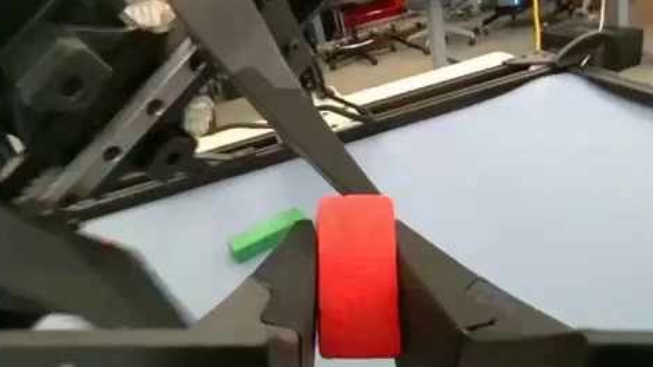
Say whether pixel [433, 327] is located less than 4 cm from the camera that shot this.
Nope.
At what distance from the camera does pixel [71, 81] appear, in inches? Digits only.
4.8
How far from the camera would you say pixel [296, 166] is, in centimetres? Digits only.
52.3
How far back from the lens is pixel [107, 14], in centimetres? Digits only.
12.9
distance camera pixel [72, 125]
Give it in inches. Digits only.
5.3
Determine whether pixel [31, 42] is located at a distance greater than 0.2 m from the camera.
Nope.
